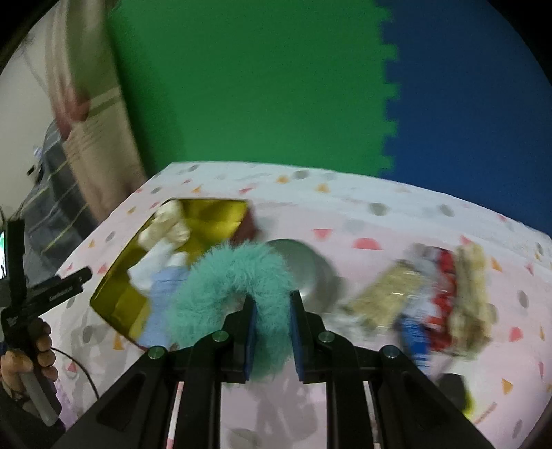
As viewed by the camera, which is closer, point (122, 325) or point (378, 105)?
point (122, 325)

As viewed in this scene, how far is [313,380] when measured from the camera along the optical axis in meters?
0.064

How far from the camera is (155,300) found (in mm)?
210

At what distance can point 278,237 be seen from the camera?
304 millimetres

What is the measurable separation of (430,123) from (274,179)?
325mm

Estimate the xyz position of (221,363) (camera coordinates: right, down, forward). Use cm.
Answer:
(-1.9, 4.5, 6.7)

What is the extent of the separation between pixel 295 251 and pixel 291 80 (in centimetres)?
32.5

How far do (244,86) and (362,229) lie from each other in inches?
14.52

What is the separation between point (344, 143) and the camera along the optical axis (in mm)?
364

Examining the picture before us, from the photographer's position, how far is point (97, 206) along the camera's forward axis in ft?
1.617

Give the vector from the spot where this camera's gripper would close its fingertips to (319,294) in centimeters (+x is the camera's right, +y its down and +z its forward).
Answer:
(4.5, 1.8, 7.1)

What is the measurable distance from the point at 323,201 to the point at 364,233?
0.094m

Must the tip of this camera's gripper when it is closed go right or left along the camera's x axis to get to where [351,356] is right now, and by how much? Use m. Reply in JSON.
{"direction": "right", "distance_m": 0.027}

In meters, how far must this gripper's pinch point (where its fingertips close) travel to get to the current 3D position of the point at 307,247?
0.110

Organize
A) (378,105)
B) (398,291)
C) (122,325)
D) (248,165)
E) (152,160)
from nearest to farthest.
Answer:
1. (398,291)
2. (122,325)
3. (378,105)
4. (248,165)
5. (152,160)

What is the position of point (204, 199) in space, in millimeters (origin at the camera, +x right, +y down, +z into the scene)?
(-109, -62, 322)

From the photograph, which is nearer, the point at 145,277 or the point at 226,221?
the point at 145,277

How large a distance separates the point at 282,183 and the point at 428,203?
0.911 feet

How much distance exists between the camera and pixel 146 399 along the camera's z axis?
0.135ft

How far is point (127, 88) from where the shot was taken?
0.471 m

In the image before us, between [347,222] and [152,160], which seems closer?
[347,222]

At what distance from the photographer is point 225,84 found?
0.372 m

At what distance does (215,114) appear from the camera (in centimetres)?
43.9

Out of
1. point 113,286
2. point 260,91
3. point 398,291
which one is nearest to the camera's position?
point 398,291

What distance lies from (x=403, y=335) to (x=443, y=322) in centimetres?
4.4

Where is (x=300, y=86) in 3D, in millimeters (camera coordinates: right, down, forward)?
(52, -285, 319)

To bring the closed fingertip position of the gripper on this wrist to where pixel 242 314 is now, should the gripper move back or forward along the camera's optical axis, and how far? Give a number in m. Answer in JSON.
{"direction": "back", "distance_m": 0.038}
